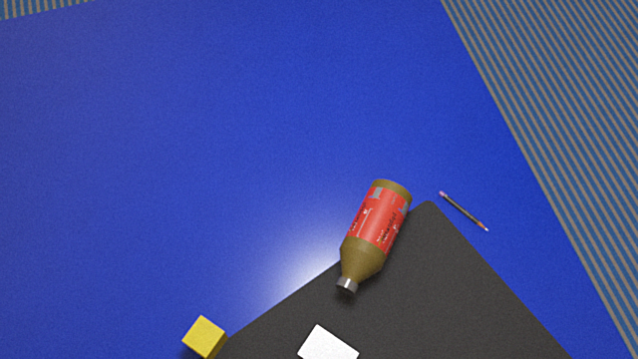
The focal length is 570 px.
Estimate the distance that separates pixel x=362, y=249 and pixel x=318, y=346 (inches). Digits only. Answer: 6
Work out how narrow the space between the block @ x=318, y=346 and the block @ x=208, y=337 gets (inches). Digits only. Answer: 4
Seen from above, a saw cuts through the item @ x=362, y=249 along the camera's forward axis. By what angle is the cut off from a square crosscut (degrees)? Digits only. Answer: 64
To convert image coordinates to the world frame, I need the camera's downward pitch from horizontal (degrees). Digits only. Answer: 63
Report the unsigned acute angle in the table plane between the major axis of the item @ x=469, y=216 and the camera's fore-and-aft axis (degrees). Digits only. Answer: 48
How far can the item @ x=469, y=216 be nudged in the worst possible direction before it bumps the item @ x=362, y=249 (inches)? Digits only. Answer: 2
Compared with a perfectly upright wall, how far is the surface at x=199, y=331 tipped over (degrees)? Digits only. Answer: 90
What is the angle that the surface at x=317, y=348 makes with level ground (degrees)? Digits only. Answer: 0
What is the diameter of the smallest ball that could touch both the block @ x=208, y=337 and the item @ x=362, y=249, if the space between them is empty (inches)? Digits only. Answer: 6
